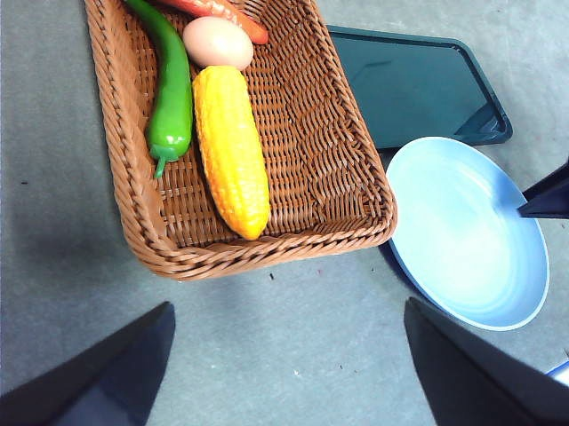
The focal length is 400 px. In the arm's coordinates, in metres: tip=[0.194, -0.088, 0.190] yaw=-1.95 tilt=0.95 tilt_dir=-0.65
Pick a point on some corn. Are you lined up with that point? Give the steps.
Corn: pixel (232, 151)
Going straight down, the gripper lands at: (198, 389)
Gap right in the image ≈ -0.004 m
Gap up in the image ≈ 0.146 m
Image right, in the arm's axes = (cos(yaw), sin(yaw)) = (cos(-1.95), sin(-1.95)) = (-0.370, -0.929)
Image up, in the arm's axes = (-sin(yaw), cos(yaw)) = (0.929, -0.370)
Move = gap right * image right + gap up * image up = -0.004 * (-0.370, -0.929) + 0.146 * (0.929, -0.370) = (0.137, -0.050) m
New position = tip + move = (0.194, -0.088) + (0.137, -0.050) = (0.331, -0.138) m
Distance to move = sqrt(0.137^2 + (-0.050)^2) = 0.146 m
Lined up (within 0.02 m)? 0.146 >= 0.02, so no
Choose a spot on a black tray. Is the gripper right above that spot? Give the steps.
Black tray: pixel (410, 84)
Going straight down, the gripper lands at: (198, 389)
Gap right in the image ≈ 0.211 m
Gap up in the image ≈ 0.349 m
Image right, in the arm's axes = (cos(yaw), sin(yaw)) = (cos(-1.95), sin(-1.95)) = (-0.370, -0.929)
Image up, in the arm's axes = (-sin(yaw), cos(yaw)) = (0.929, -0.370)
Move = gap right * image right + gap up * image up = 0.211 * (-0.370, -0.929) + 0.349 * (0.929, -0.370) = (0.246, -0.325) m
New position = tip + move = (0.194, -0.088) + (0.246, -0.325) = (0.440, -0.413) m
Distance to move = sqrt(0.246^2 + (-0.325)^2) = 0.408 m
Lined up (within 0.02 m)? 0.408 >= 0.02, so no
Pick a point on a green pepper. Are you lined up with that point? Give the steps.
Green pepper: pixel (171, 97)
Going straight down, the gripper lands at: (198, 389)
Gap right in the image ≈ -0.052 m
Gap up in the image ≈ 0.187 m
Image right, in the arm's axes = (cos(yaw), sin(yaw)) = (cos(-1.95), sin(-1.95)) = (-0.370, -0.929)
Image up, in the arm's axes = (-sin(yaw), cos(yaw)) = (0.929, -0.370)
Move = gap right * image right + gap up * image up = -0.052 * (-0.370, -0.929) + 0.187 * (0.929, -0.370) = (0.193, -0.021) m
New position = tip + move = (0.194, -0.088) + (0.193, -0.021) = (0.387, -0.109) m
Distance to move = sqrt(0.193^2 + (-0.021)^2) = 0.194 m
Lined up (within 0.02 m)? 0.194 >= 0.02, so no
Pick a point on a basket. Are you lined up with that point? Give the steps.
Basket: pixel (356, 177)
Going straight down, the gripper lands at: (198, 389)
Gap right in the image ≈ 0.100 m
Gap up in the image ≈ 0.156 m
Image right, in the arm's axes = (cos(yaw), sin(yaw)) = (cos(-1.95), sin(-1.95)) = (-0.370, -0.929)
Image up, in the arm's axes = (-sin(yaw), cos(yaw)) = (0.929, -0.370)
Move = gap right * image right + gap up * image up = 0.100 * (-0.370, -0.929) + 0.156 * (0.929, -0.370) = (0.108, -0.151) m
New position = tip + move = (0.194, -0.088) + (0.108, -0.151) = (0.302, -0.239) m
Distance to move = sqrt(0.108^2 + (-0.151)^2) = 0.186 m
Lined up (within 0.02 m)? 0.186 >= 0.02, so no
